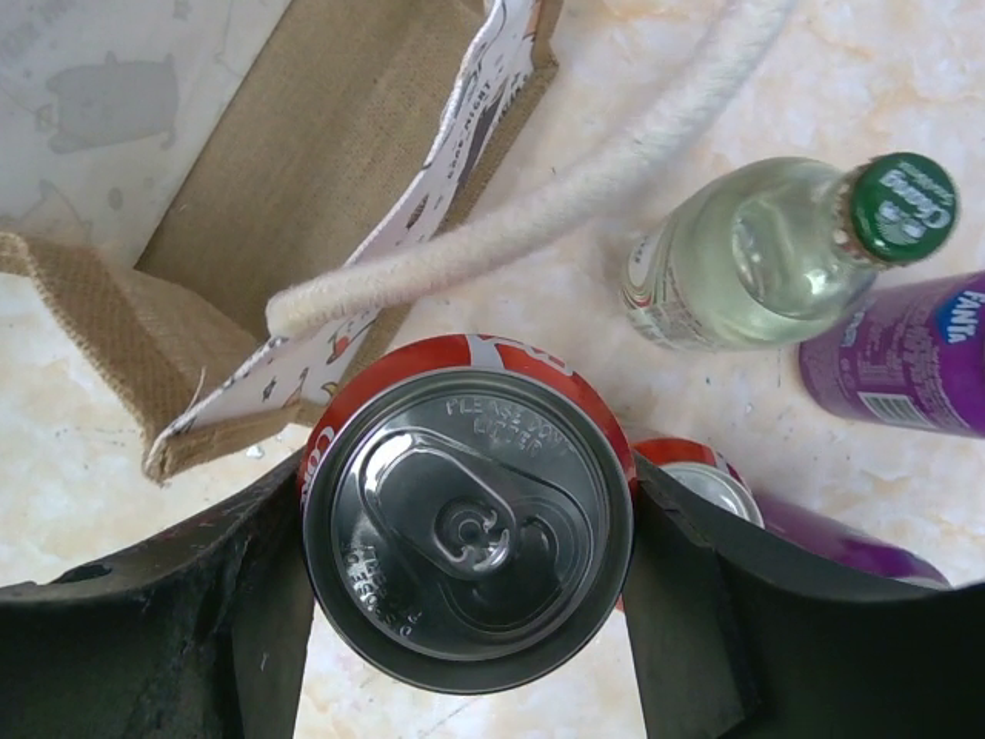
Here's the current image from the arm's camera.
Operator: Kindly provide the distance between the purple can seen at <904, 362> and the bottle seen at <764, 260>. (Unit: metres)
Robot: approx. 0.097 metres
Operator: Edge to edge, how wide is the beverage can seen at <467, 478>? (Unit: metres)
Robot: approx. 0.057 metres
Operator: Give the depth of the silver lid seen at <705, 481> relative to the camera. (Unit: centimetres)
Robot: approx. 19.4 centimetres
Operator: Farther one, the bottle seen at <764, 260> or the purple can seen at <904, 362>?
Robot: the purple can
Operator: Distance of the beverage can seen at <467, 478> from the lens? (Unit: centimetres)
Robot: approx. 10.3 centimetres
